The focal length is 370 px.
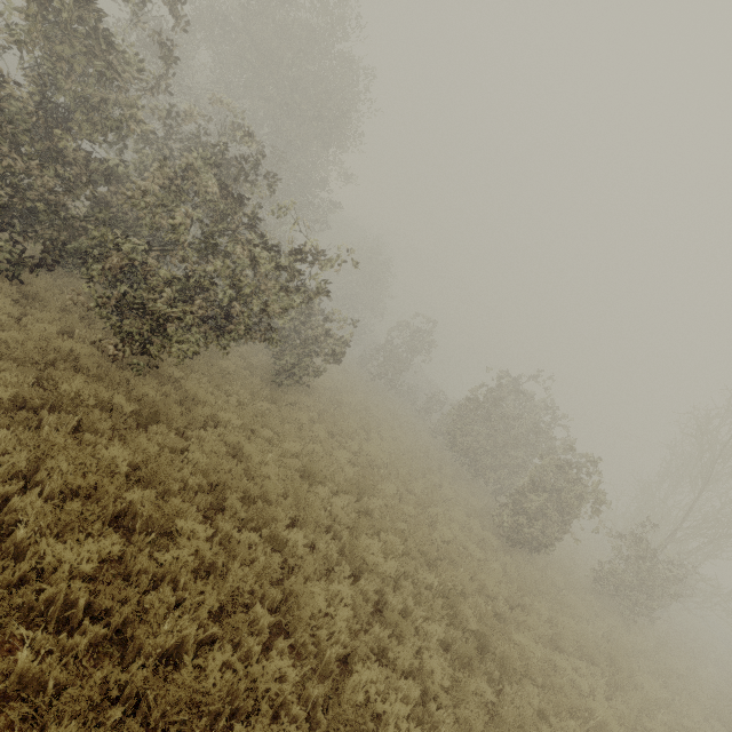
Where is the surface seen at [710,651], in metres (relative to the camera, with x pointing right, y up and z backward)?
(17.87, -14.79, -18.97)

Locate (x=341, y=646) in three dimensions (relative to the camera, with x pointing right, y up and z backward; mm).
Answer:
(-370, -4226, -5508)

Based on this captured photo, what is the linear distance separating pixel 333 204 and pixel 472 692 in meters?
25.2

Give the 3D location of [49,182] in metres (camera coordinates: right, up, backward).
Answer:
(-6.89, 4.00, -7.97)

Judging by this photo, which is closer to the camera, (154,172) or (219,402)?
(154,172)

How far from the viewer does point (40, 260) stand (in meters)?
8.24

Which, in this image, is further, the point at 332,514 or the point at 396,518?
the point at 396,518

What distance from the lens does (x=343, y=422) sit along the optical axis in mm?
14688

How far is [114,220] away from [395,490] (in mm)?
11596

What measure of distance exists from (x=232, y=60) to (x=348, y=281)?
2347 centimetres

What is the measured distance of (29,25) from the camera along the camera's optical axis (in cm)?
678

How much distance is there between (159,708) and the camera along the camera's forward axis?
137 inches

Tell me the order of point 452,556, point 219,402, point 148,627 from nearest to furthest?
point 148,627 → point 219,402 → point 452,556

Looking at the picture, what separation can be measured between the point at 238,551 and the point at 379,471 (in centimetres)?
816

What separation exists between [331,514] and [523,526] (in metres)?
8.80

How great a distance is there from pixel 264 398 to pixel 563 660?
11052 millimetres

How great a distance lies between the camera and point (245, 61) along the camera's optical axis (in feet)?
66.2

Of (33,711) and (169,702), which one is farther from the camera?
(169,702)

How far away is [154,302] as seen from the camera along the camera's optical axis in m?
7.58

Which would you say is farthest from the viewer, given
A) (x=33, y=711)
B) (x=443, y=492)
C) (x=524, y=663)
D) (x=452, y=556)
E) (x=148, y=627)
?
(x=443, y=492)

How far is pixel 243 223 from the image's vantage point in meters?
9.42

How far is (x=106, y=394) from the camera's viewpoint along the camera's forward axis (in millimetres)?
6836

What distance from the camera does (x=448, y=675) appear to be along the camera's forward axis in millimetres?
5977
